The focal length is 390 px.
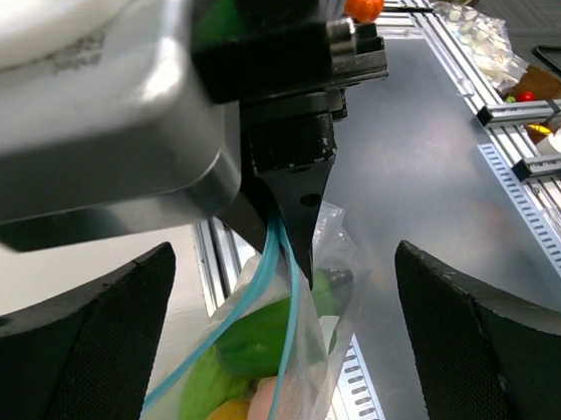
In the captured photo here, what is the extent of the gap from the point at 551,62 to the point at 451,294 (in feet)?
9.600

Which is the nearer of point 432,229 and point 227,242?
point 227,242

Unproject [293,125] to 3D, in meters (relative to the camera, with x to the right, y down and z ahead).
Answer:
(0.003, -0.022, 0.101)

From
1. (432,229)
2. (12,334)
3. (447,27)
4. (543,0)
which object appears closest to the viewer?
(12,334)

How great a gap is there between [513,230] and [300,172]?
1.903ft

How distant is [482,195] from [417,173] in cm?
10.8

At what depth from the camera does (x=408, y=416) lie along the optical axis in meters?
0.414

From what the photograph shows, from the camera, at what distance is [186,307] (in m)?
0.430

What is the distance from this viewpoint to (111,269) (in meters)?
0.436

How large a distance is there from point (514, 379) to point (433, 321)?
0.040 m

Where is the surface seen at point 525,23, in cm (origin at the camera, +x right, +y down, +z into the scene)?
(166.5, -126.9, 258.9)

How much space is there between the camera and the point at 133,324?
0.111 metres

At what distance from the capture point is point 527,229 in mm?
584

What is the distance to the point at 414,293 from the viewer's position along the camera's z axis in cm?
12.8

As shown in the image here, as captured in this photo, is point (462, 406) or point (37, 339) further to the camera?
point (462, 406)

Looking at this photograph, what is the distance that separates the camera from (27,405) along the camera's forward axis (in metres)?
0.068

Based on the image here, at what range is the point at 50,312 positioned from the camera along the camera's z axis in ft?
0.278
